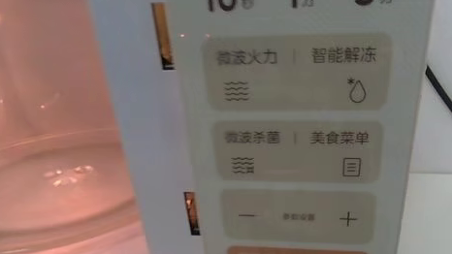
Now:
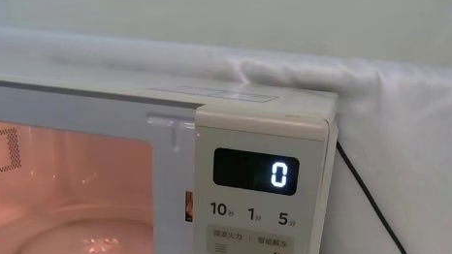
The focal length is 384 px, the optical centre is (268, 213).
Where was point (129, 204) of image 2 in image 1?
[106, 126]
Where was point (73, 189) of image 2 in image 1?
[31, 118]
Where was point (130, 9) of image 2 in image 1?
out of view
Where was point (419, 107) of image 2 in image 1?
out of view
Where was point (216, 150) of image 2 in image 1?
out of view
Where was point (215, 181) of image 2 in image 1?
out of view
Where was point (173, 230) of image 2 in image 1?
[136, 73]
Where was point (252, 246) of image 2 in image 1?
[301, 74]
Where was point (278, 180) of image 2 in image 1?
out of view
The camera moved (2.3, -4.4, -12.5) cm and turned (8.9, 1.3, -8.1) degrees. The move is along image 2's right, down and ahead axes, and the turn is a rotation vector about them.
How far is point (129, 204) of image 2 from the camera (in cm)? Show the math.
Match in image 1: (106, 126)
Lens distortion: small
Without the rotation = (106, 126) rotated by (-8.9, -1.3, 8.1) degrees = (110, 164)
Shift in y = 164 - 204 = -40 px
Pixels from centre = 164 - 213 = -49 px
Depth = (focal length * move down - pixels from centre * move ahead) / shift = (384 * (-4.4) - (-49) * (-12.5)) / (-40) = (-1689.6 - 612.5) / (-40) = -2302.1 / (-40) = 57.6 cm
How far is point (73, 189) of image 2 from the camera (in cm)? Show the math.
Match in image 1: (31, 118)
Lens distortion: small
Without the rotation = (31, 118) rotated by (-8.9, -1.3, 8.1) degrees = (38, 146)
Shift in y = 146 - 189 = -43 px
Pixels from centre = 146 - 213 = -67 px
Depth = (focal length * move down - pixels from centre * move ahead) / shift = (384 * (-4.4) - (-67) * (-12.5)) / (-43) = (-1689.6 - 837.5) / (-43) = -2527.1 / (-43) = 58.8 cm
